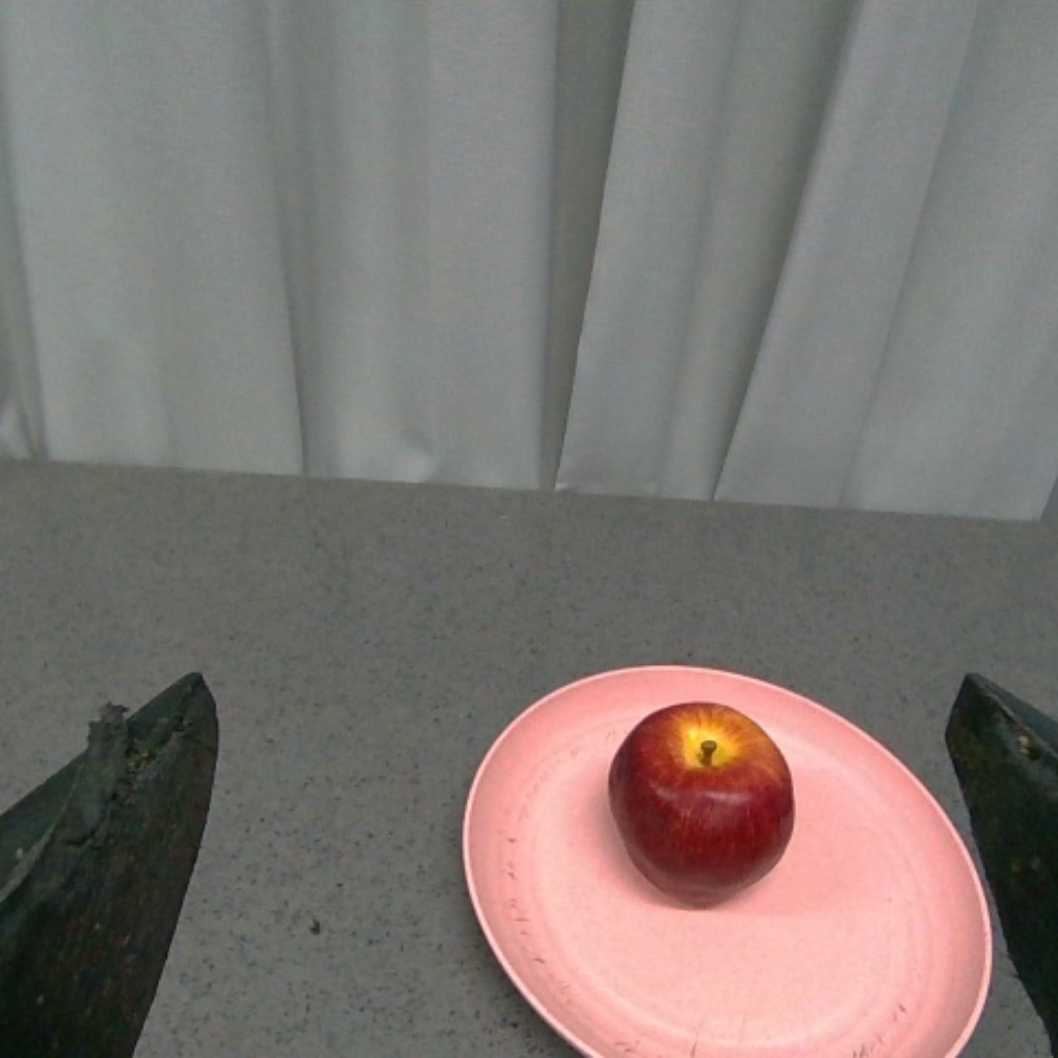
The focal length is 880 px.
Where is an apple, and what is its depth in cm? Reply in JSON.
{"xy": [697, 781], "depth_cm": 35.7}
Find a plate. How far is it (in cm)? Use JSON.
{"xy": [854, 953], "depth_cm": 37.2}
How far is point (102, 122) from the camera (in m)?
0.56
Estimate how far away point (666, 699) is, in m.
0.48
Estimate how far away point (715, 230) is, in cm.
59.0
